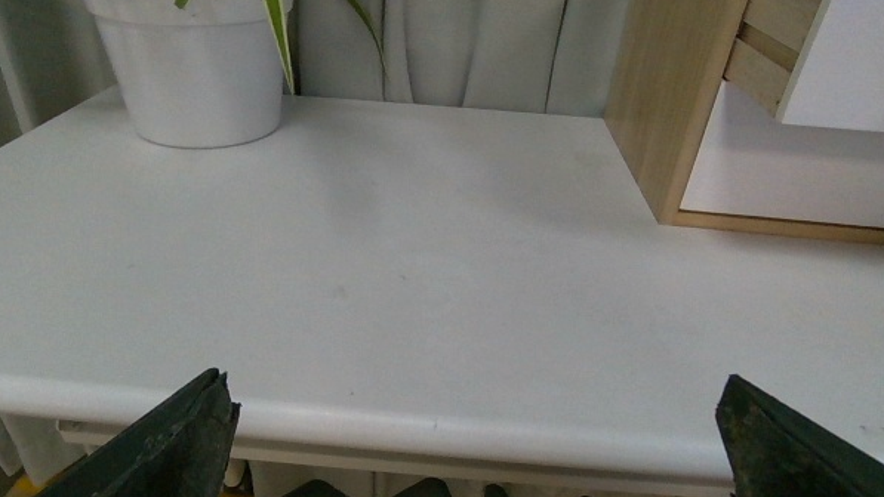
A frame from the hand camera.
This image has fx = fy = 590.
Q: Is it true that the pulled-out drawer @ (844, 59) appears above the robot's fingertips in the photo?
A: Yes.
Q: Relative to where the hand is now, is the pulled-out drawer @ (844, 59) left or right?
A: The answer is right.
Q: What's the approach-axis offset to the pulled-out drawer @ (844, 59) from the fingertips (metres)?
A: 0.242 metres in the pointing direction.
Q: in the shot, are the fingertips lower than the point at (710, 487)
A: No.
